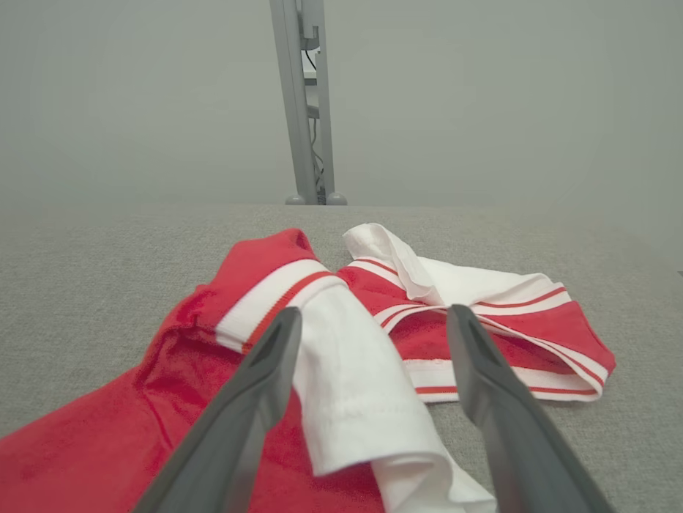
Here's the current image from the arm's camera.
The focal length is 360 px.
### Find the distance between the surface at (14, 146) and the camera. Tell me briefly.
0.666 m.

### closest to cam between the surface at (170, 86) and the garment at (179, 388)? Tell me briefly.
Going with the garment at (179, 388).

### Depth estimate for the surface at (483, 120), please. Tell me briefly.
Maybe 0.590 m.

